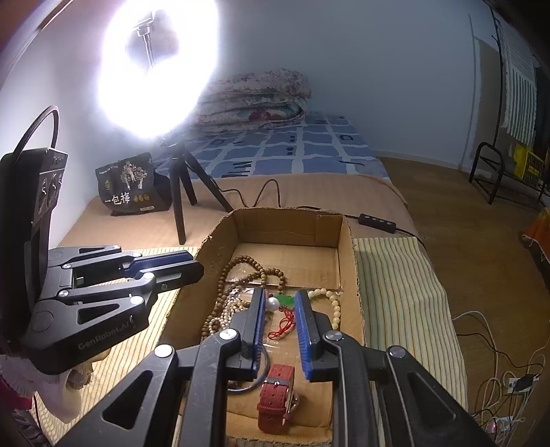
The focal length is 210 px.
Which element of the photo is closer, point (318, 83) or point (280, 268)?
point (280, 268)

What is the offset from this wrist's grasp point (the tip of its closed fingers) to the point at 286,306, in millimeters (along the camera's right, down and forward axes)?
(11, 42, 111)

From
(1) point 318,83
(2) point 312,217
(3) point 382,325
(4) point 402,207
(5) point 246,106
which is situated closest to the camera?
(3) point 382,325

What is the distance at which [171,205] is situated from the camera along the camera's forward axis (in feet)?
1.562

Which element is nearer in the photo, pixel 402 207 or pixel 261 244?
pixel 261 244

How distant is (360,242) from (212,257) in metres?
0.221

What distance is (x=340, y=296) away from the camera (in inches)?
9.58

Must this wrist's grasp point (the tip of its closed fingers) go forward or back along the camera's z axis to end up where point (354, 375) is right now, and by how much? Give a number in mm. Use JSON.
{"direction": "back", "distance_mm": 75}

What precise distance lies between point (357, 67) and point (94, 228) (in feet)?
5.479

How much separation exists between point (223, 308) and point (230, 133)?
39.36 inches

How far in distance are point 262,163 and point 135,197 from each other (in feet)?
1.247

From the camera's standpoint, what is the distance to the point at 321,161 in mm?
597

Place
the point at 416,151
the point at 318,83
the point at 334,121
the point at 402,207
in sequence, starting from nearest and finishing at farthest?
the point at 402,207, the point at 334,121, the point at 318,83, the point at 416,151

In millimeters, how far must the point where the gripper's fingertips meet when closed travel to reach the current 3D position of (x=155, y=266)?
95

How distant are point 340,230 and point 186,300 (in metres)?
0.214

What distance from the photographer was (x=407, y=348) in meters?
0.182

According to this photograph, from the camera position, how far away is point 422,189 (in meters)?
1.069

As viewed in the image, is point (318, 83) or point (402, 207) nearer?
point (402, 207)

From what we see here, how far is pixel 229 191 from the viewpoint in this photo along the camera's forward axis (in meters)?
0.484

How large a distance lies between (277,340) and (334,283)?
102 millimetres

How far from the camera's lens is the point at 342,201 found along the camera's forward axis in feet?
1.346

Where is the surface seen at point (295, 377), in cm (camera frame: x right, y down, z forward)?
(1.9, 13.7, 17.8)

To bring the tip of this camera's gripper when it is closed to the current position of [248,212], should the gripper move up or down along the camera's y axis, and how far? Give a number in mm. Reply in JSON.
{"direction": "up", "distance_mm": 74}

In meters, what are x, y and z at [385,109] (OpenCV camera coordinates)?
(0.791, -0.945, 1.179)

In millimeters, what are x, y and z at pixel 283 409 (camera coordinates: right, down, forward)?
(5, 121, 115)

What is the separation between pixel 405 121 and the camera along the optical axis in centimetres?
119.6

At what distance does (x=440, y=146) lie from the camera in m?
1.224
